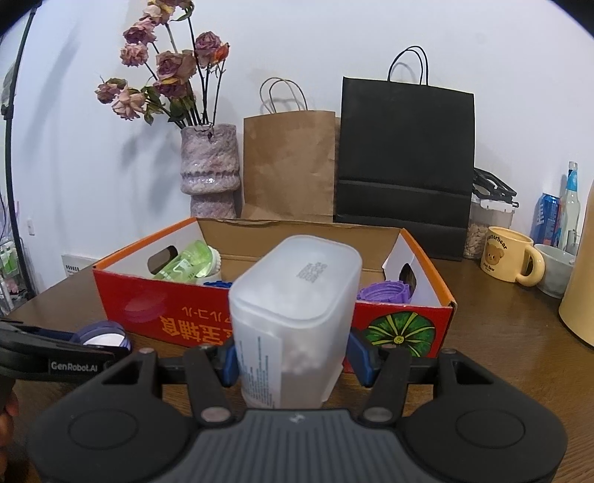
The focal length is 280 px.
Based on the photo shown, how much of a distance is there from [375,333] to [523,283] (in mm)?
361

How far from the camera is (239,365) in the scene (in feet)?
0.339

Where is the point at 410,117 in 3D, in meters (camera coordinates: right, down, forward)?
(0.197, -0.265, 0.405)

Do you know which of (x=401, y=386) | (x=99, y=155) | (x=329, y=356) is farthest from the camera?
(x=99, y=155)

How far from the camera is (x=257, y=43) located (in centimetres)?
48.7

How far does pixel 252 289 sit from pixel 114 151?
2.941 feet

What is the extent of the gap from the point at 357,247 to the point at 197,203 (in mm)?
358

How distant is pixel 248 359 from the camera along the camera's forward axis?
0.097 m

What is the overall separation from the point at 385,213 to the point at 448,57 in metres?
0.415

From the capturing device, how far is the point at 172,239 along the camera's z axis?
0.357 meters

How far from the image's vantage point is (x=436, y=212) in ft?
1.469

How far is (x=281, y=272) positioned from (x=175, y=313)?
155mm

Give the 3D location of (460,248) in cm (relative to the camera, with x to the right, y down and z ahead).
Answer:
(30.3, -3.9, 45.5)

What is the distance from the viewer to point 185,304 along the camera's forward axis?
8.18 inches

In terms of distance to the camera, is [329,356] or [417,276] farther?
[417,276]

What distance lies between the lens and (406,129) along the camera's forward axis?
414 mm

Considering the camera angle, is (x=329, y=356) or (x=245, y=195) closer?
(x=329, y=356)

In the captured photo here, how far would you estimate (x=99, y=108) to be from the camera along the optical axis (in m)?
0.626

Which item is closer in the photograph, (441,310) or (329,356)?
(329,356)

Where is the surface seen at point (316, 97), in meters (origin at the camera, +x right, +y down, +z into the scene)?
(0.040, -0.373, 0.519)

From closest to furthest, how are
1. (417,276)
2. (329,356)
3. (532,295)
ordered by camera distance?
(329,356) < (417,276) < (532,295)

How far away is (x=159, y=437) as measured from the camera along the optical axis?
0.043 meters

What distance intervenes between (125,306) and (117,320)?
0.031m
